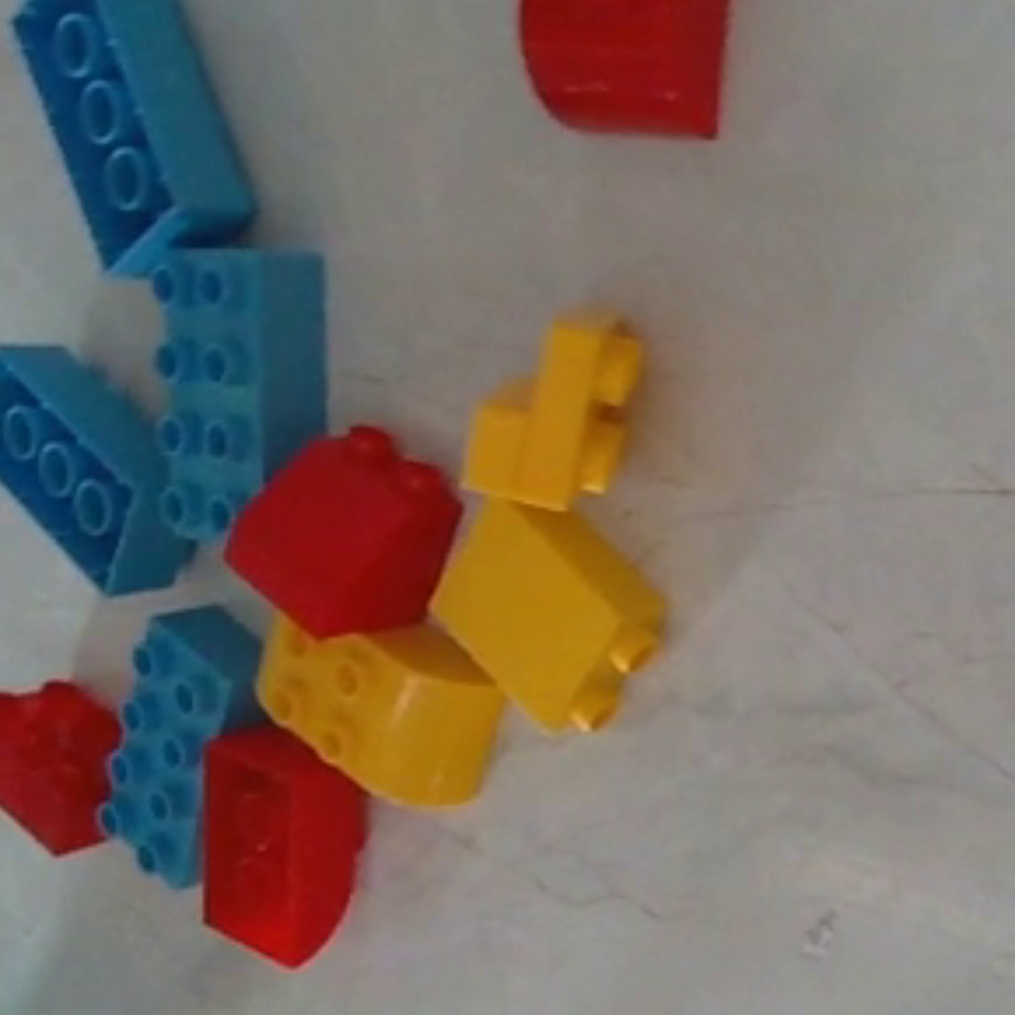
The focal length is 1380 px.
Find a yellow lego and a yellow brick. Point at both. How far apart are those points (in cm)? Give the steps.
Yellow lego: at (390, 708), depth ≈ 28.6 cm
Yellow brick: at (547, 439), depth ≈ 23.7 cm
Offset in the image plane ≈ 6.1 cm
Depth offset = 28.6 - 23.7 = 4.9 cm
Total distance = √(offset in the image plane² + depth offset²) = √(6.1² + 4.9²) = 7.8 cm
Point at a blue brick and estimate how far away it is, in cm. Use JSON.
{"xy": [103, 33], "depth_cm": 29.4}
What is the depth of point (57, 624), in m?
0.381
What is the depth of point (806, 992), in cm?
26.5
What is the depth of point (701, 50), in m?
0.232
